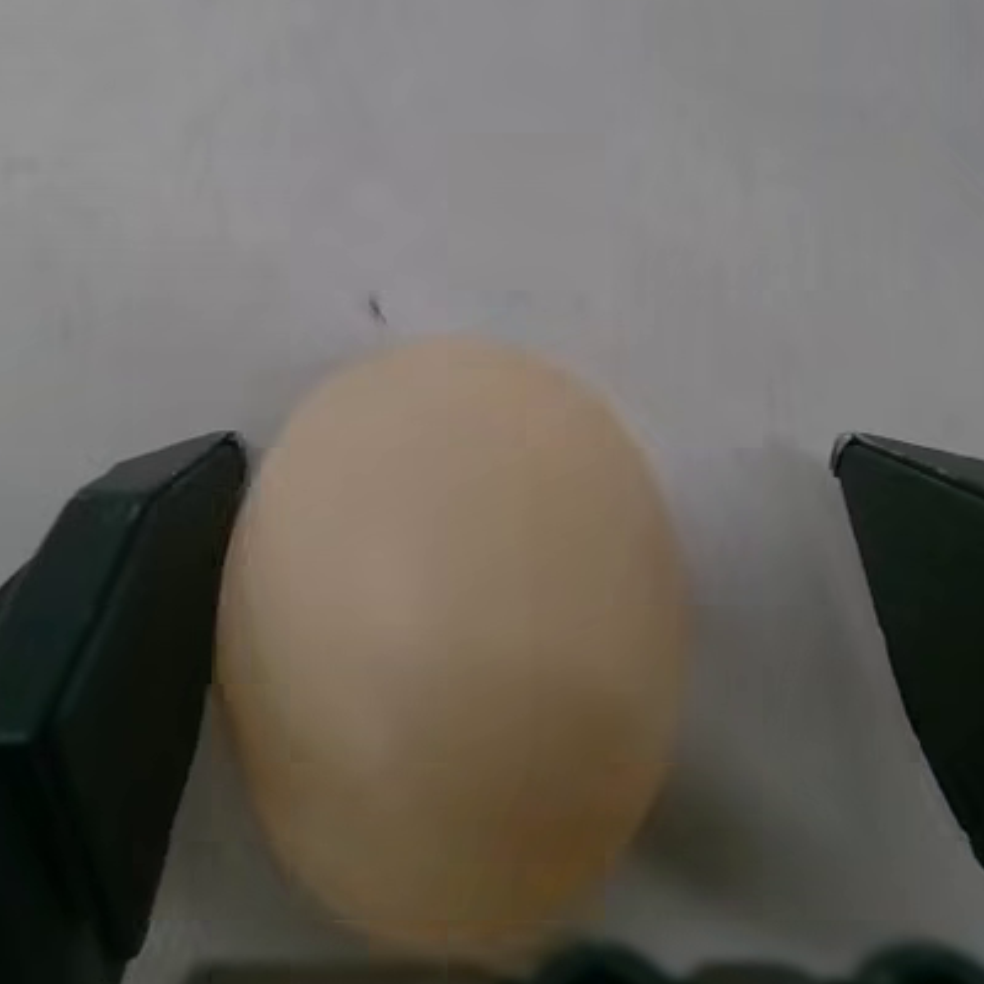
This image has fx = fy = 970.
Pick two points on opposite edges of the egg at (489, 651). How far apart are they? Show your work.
Actual size ≈ 3.9 cm
Edge pixels: (219, 613), (679, 679)
Size in the image = sqrt((679 - 219)^2 + (679 - 613)^2) = 465 px
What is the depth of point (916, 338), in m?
0.118
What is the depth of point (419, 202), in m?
0.119
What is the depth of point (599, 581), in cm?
7.9
